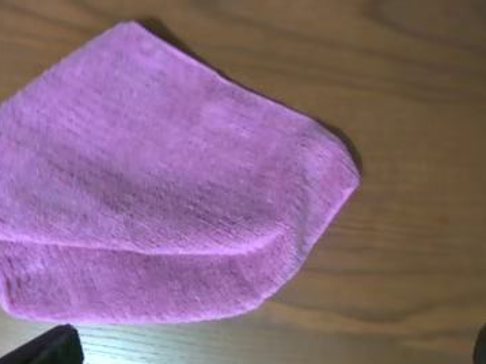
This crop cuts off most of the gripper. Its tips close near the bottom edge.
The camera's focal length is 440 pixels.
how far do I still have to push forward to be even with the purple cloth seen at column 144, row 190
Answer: About 23.8 centimeters
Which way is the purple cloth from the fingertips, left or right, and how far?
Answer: Left: 10.0 centimeters
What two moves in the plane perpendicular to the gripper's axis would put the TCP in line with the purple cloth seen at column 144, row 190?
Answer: Left: 10.0 centimeters; down: 6.6 centimeters
